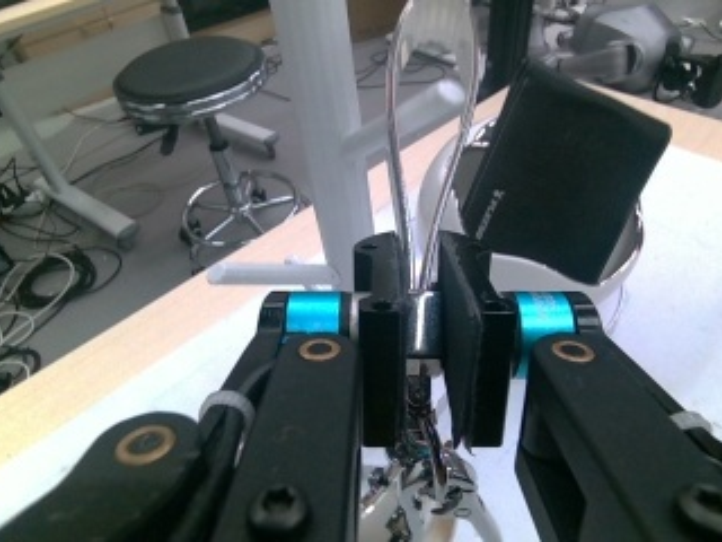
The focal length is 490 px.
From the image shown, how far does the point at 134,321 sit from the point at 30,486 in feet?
0.451

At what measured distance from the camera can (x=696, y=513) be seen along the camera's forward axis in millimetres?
45

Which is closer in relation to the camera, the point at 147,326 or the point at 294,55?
the point at 294,55

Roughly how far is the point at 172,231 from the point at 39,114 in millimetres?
531

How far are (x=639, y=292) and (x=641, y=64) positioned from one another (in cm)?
176.9

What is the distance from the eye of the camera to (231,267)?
15.3cm

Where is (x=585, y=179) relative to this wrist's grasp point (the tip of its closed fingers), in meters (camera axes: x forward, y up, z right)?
(0.156, 0.058, 0.112)

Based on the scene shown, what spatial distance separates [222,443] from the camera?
0.210ft

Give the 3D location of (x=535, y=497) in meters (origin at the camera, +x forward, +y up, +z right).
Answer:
(0.074, -0.035, 0.027)

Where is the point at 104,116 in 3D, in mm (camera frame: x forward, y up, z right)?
(2099, 657, -1087)

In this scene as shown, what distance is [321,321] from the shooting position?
0.298 feet

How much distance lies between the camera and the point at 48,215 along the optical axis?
62.62 inches

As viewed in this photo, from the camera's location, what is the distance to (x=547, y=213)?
0.272 metres

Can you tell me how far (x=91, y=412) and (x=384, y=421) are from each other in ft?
0.960

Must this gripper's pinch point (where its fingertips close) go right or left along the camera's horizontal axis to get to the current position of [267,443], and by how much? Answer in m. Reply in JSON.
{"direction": "left", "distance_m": 0.024}

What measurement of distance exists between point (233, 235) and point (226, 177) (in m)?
0.172

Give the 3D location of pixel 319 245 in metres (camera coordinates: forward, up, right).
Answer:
(0.420, 0.022, -0.035)

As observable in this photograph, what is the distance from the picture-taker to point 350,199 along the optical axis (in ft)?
0.535

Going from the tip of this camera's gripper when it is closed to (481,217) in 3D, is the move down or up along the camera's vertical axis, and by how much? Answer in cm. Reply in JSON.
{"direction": "up", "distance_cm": 3.7}

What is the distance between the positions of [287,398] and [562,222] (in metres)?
0.248

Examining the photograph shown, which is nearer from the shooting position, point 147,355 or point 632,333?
point 632,333

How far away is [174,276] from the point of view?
4.383 feet

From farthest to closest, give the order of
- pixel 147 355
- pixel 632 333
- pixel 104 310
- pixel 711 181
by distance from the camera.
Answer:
pixel 104 310, pixel 711 181, pixel 147 355, pixel 632 333

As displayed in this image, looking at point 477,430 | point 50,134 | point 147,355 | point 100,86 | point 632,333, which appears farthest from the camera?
point 50,134

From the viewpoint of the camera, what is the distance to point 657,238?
374mm

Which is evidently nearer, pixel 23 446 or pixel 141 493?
pixel 141 493

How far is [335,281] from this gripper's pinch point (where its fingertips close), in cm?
7.6
